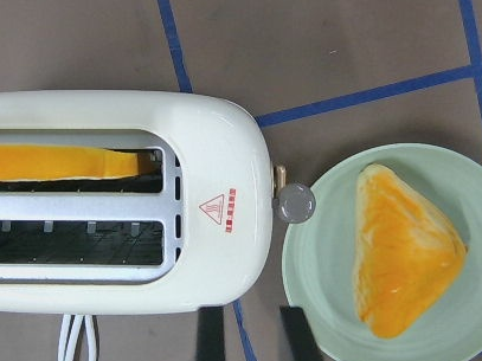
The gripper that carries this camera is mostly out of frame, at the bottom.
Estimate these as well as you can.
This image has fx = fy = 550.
For alignment with the green plate at [326, 272], the direction of travel is right.
To aim directly at the white two-slot toaster at [218, 143], the end effector must shift, in its own camera frame, up.
The fingertips would draw even with the green plate at [326, 272] after a forward move of 0.31 m.
The white two-slot toaster at [218, 143] is at a depth of 0.31 m.
